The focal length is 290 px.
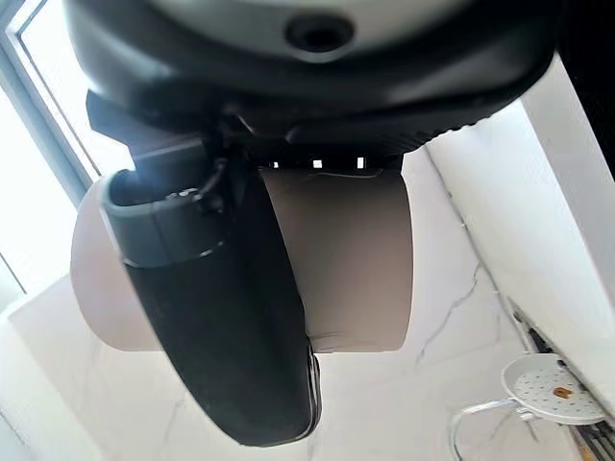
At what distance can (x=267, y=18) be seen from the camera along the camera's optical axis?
0.134 feet

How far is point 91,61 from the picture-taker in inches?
1.80

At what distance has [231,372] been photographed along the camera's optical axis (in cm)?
7.2

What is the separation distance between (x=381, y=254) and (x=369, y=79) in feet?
0.164

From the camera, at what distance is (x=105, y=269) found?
0.094 metres

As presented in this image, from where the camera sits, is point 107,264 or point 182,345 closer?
point 182,345

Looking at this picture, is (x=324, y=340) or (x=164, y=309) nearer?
(x=164, y=309)

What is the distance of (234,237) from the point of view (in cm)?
6.0

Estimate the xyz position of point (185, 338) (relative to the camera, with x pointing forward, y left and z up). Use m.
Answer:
(0.067, 0.028, -0.023)

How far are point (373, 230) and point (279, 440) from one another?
6.7cm

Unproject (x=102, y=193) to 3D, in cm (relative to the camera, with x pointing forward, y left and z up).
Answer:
(6.1, 4.3, 1.0)

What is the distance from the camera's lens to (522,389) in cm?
48.4

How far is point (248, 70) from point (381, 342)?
79 mm

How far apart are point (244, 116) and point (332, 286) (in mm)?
53

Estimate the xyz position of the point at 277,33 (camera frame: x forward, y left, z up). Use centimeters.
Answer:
(4.3, 0.4, 3.1)

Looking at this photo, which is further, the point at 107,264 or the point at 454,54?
the point at 107,264

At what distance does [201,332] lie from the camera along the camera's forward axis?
2.61 inches

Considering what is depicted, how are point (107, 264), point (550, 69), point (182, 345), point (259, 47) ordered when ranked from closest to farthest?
point (259, 47) < point (182, 345) < point (107, 264) < point (550, 69)

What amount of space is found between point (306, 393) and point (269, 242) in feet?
0.148

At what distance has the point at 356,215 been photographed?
0.087 m

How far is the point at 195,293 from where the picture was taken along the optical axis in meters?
0.062

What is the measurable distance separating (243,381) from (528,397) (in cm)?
58.8

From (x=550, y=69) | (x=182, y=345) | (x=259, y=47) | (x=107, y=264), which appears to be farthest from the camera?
(x=550, y=69)
